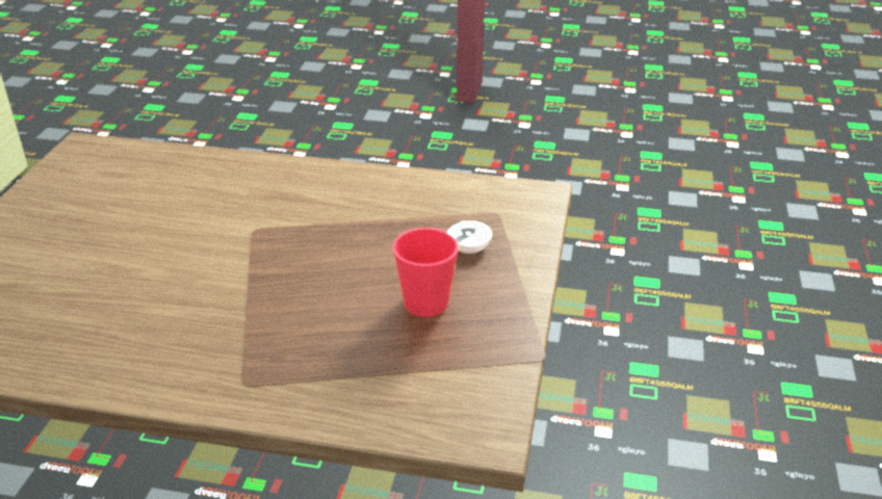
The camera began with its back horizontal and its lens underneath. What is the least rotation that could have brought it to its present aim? approximately 55°
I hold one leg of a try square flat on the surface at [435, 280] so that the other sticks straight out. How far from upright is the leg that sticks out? approximately 82°
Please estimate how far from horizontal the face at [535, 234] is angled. approximately 0°
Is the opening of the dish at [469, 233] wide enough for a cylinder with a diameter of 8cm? no
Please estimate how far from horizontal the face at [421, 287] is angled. approximately 82°
